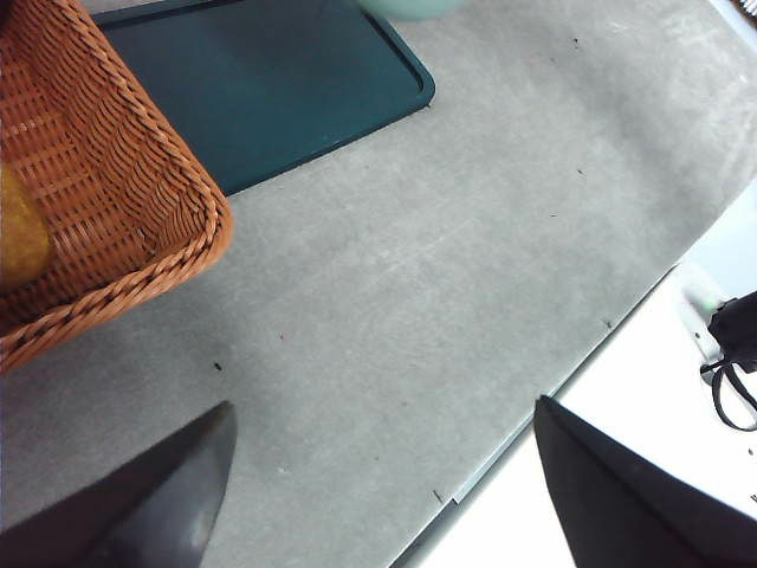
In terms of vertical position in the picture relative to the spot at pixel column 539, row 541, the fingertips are further up.
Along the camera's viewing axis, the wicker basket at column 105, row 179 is 32.9 cm out.
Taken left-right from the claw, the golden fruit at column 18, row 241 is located 17.8 cm to the left.
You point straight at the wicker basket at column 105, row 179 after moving 17.3 cm to the left and 1.6 cm up.
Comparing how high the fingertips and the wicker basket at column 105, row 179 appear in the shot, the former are lower.
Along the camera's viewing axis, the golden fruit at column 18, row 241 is 25.8 cm out.
